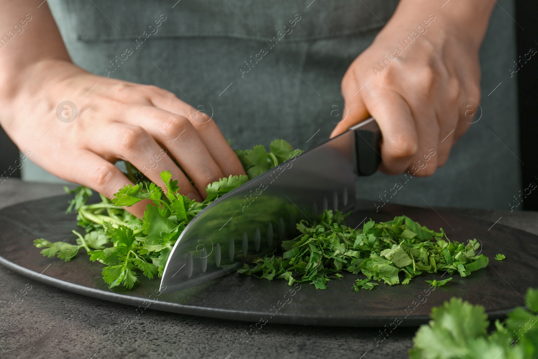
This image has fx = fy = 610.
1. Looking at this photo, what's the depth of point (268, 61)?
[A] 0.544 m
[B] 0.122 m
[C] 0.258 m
A
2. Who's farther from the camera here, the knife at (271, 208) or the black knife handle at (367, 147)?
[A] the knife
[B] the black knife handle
B
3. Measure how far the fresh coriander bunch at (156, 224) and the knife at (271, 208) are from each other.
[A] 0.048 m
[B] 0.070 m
B
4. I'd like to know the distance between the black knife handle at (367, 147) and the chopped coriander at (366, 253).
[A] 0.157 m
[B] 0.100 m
B
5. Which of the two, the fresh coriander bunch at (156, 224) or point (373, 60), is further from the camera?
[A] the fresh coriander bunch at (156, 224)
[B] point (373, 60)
B
